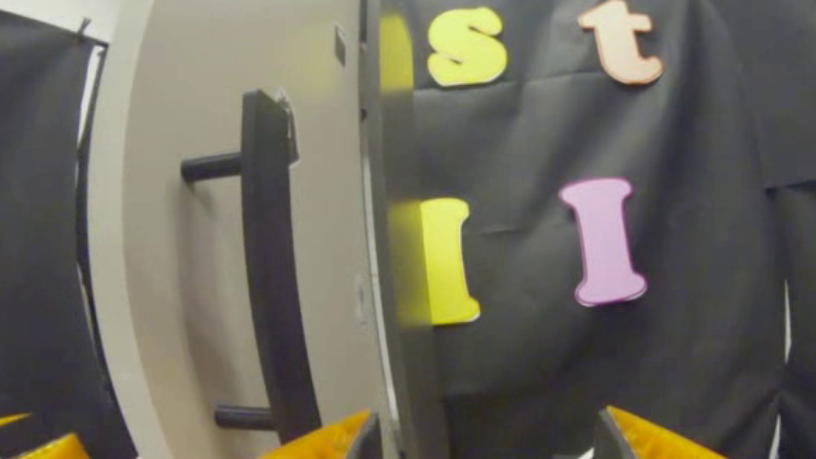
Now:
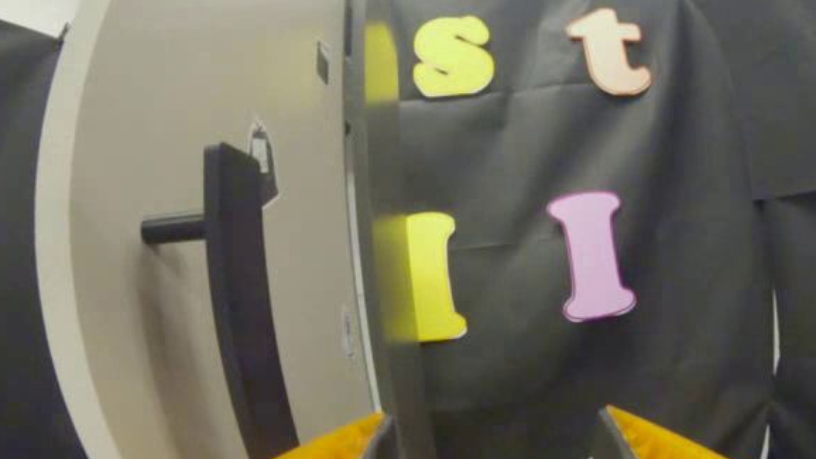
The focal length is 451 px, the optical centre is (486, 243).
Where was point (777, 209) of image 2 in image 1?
[787, 197]
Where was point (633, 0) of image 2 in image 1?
out of view
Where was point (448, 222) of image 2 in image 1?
[462, 207]
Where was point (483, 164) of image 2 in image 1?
[496, 151]
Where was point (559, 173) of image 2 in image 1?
[571, 160]
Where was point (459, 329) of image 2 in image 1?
[472, 313]
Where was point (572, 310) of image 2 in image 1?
[584, 294]
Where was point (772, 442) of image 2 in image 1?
[783, 432]
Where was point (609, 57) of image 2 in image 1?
[620, 46]
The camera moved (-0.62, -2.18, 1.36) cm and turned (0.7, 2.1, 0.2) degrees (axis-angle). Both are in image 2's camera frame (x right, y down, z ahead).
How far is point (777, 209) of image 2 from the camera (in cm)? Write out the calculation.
Match in image 1: (787, 197)
Lens distortion: too large to triangulate
Depth by eye ≈ 81.3 cm
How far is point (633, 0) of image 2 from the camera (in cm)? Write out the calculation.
Match in image 1: out of view, so can't triangulate
Depth by eye ≈ 95.2 cm
